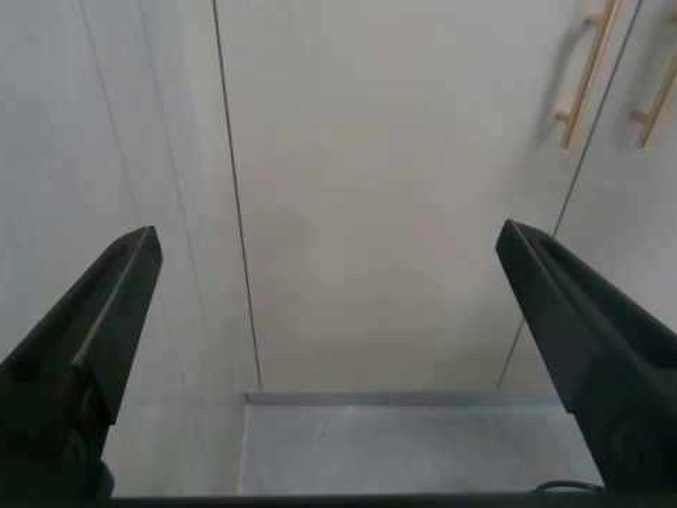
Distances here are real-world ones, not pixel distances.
how far away is point (405, 357) from point (213, 40)
54.6 centimetres.
Which of point (419, 438) or point (446, 315) is the shorter distance from the camera?
Point (446, 315).
Between point (213, 40) and point (319, 212), which is further from where the shot was taken?
Point (319, 212).
Camera-to-point (405, 357) range?
76.1 centimetres.
